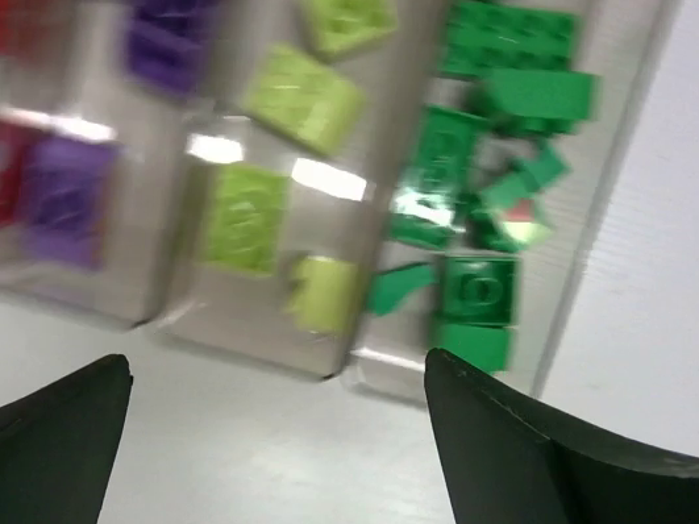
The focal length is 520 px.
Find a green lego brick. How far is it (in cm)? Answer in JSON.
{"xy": [296, 95], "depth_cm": 22.8}
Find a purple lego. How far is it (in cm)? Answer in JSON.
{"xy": [177, 8], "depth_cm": 20.6}
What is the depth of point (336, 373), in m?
0.27
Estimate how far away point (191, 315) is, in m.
0.27
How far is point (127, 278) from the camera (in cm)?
26.4
